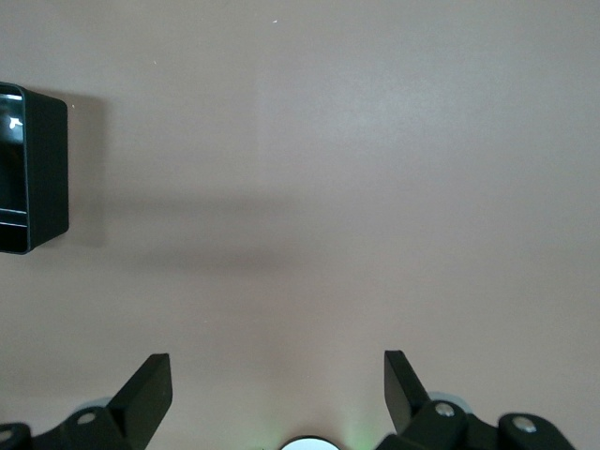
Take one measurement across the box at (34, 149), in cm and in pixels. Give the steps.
Actual span ≈ 22.8 cm
Edges: (34, 93), (34, 248)
Span in pixels = 248 − 93 = 155 px
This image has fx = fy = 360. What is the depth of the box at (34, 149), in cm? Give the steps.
Distance from the camera = focal length × actual span ÷ span in pixels = 360 × 22.8 ÷ 155 = 53.0 cm
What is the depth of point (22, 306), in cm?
67.1
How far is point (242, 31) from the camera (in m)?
0.55
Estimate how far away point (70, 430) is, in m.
0.10
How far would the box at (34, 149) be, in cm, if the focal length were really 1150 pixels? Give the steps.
Distance from the camera = focal length × actual span ÷ span in pixels = 1150 × 22.8 ÷ 155 = 169.2 cm
